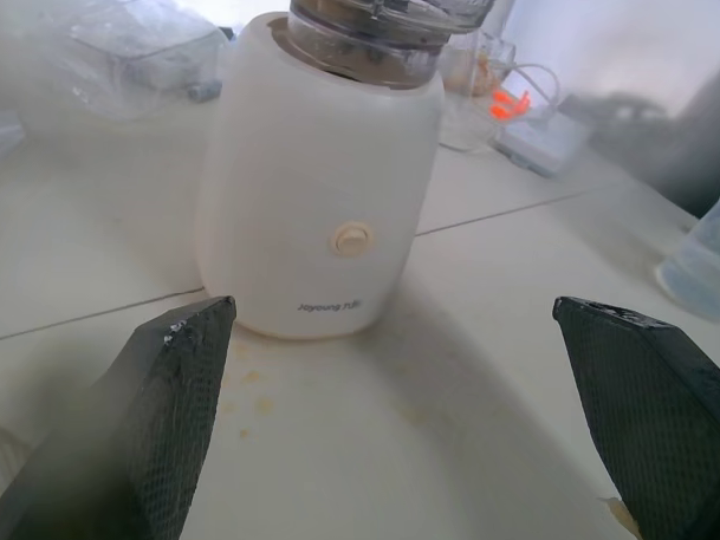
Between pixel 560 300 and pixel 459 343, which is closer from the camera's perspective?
pixel 560 300

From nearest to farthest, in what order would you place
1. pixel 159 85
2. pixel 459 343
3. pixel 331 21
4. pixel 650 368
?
pixel 650 368 → pixel 331 21 → pixel 459 343 → pixel 159 85

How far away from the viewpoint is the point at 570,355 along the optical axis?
3.76 inches

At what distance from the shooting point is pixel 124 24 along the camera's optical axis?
432 millimetres

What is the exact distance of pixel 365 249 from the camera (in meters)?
0.24

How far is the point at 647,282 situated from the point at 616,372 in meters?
0.44

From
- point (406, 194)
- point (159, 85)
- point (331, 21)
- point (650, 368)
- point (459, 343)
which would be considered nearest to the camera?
point (650, 368)

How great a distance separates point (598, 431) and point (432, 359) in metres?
0.20

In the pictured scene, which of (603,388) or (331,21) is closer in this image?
(603,388)

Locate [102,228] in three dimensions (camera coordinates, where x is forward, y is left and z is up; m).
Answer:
(0.297, 0.167, 0.027)

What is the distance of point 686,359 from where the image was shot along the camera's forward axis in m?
0.07

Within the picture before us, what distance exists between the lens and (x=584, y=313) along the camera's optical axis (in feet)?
0.30

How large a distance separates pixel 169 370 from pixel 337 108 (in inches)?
6.20

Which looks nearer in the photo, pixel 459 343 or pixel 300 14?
pixel 300 14

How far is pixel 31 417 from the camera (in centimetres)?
19.6

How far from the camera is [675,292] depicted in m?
0.45

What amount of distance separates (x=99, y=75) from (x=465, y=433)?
416 millimetres

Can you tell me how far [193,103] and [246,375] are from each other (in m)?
0.32

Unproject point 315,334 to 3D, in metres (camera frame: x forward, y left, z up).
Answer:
(0.268, 0.026, -0.038)

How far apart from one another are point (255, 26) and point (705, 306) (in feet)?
1.52

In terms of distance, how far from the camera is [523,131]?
58.2 cm

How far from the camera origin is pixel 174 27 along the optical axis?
1.503ft

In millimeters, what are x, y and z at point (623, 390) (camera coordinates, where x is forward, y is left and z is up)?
(77, -44, -20)
